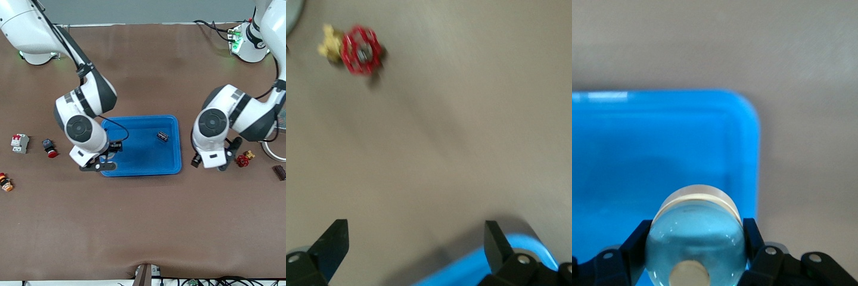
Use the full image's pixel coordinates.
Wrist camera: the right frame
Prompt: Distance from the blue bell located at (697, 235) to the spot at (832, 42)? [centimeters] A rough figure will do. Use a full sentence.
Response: The straight-line distance between the spot at (832, 42) and the blue bell located at (697, 235) is 20 centimeters.

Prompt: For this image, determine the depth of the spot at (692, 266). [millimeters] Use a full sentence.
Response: The spot at (692, 266) is at a depth of 108 millimeters.

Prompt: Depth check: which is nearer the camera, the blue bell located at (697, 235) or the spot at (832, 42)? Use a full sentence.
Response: Measured from the camera, the closer of the blue bell located at (697, 235) and the spot at (832, 42) is the blue bell located at (697, 235).

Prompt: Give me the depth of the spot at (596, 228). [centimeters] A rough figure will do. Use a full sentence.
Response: The spot at (596, 228) sits 26 centimeters from the camera.

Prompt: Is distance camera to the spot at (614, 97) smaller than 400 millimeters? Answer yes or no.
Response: Yes

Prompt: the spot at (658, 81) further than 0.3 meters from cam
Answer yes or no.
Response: No

